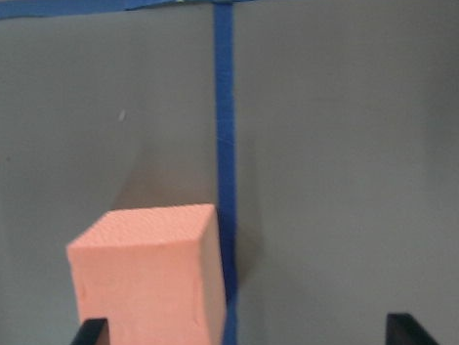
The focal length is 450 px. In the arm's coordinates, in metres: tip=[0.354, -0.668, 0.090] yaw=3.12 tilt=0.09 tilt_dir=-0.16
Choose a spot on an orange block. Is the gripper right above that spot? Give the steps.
Orange block: pixel (146, 265)
Spot straight below the gripper: (248, 254)
Offset right in the image ≈ -0.042 m
Offset up in the image ≈ 0.013 m (measured parallel to the ground, though from here the point appears below the landing spot)
Image right, in the arm's axes = (cos(yaw), sin(yaw)) = (cos(3.12), sin(3.12)) = (-1.000, 0.022)
Image up, in the arm's axes = (-sin(yaw), cos(yaw)) = (-0.022, -1.000)
Move = offset right * image right + offset up * image up = -0.042 * (-1.000, 0.022) + 0.013 * (-0.022, -1.000) = (0.042, -0.014) m
Goal = tip + move = (0.354, -0.668) + (0.042, -0.014) = (0.396, -0.682) m
Length of the move = sqrt(0.042^2 + (-0.014)^2) = 0.044 m
Lined up (within 0.02 m)? 0.044 >= 0.02, so no
